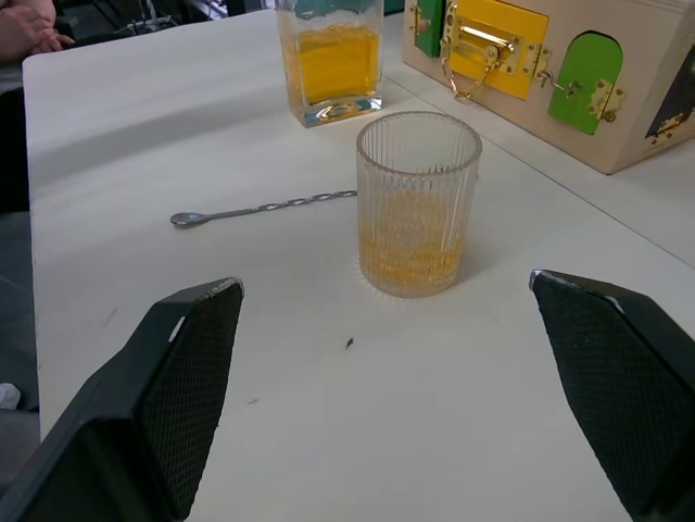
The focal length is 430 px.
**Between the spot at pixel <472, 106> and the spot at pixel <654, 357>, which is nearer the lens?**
The spot at pixel <654, 357>

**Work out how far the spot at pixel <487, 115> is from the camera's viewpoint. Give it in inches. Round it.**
17 inches

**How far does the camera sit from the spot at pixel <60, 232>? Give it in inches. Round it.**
13 inches

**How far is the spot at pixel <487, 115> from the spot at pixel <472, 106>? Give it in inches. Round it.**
1 inch

